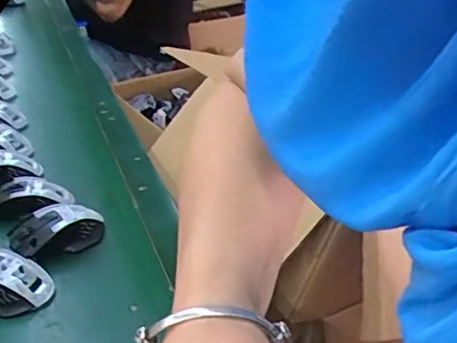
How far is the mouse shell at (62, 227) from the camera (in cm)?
70.2
